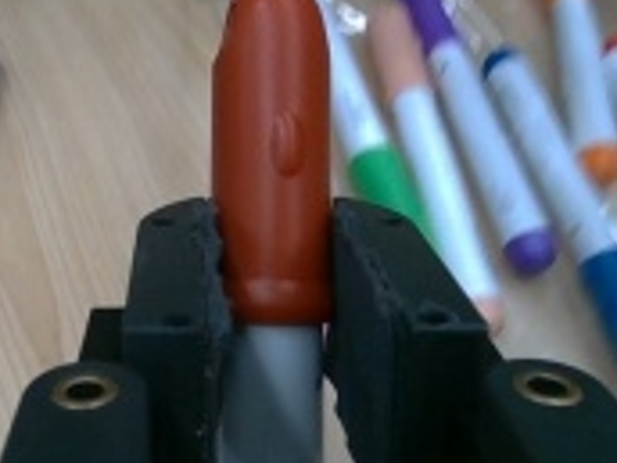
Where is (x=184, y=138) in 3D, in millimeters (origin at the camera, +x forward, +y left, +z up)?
(264, 43, 32)

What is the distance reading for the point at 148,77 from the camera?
0.28 m

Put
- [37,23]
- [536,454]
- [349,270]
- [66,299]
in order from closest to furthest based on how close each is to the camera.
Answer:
[536,454] < [349,270] < [66,299] < [37,23]

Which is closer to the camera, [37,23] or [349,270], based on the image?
[349,270]

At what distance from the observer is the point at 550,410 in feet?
0.23

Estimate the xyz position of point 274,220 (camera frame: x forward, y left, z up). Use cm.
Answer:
(10.4, 0.5, 0.1)

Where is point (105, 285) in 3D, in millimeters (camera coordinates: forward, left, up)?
(228, 61, -16)

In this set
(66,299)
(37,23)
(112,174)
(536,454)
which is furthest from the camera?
(37,23)

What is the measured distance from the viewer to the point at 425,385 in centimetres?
7.8

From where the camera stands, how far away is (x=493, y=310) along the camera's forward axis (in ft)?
0.76

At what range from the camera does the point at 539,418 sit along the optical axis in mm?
69

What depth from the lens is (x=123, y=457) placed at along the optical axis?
2.38 inches

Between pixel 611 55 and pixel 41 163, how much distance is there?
209 mm

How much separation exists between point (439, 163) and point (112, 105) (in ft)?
0.37

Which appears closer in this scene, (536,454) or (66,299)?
(536,454)

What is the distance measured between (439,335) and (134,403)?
0.03 m

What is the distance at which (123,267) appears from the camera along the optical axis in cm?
23.3

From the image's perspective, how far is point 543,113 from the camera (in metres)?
0.28

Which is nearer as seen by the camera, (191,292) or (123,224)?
(191,292)

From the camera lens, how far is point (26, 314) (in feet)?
0.72

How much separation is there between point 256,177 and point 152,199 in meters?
0.15

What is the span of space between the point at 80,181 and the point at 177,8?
91 mm
